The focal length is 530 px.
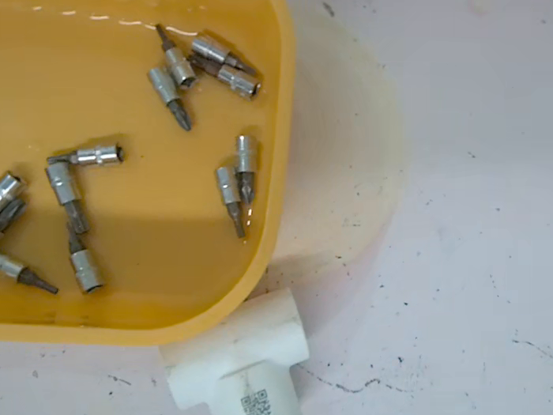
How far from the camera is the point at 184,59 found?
0.293m

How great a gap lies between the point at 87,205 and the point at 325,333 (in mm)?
131

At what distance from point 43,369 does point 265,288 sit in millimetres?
107

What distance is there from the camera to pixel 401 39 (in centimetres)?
30.1

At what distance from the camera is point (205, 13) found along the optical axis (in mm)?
288

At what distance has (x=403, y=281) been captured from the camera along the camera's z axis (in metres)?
0.277

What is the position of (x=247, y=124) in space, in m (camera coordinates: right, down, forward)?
(-0.012, -0.041, 0.291)

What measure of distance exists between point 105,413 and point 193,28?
0.183 m

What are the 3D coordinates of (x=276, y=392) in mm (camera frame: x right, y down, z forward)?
(2, 76, 239)

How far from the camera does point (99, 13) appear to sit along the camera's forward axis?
0.302 metres

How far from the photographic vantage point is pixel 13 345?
28.2 cm

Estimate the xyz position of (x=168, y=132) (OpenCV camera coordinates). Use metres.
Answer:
(-0.051, -0.036, 0.293)

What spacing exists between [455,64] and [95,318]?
22.5 cm

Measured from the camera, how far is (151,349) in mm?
279

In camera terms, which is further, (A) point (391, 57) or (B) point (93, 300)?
(A) point (391, 57)

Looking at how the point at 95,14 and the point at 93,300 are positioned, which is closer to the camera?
the point at 93,300

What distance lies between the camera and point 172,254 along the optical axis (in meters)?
0.282

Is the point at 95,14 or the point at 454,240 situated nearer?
the point at 454,240

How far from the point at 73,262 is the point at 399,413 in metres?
0.172

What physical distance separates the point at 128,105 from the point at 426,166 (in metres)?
0.158

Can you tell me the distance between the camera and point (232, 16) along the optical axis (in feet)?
0.915
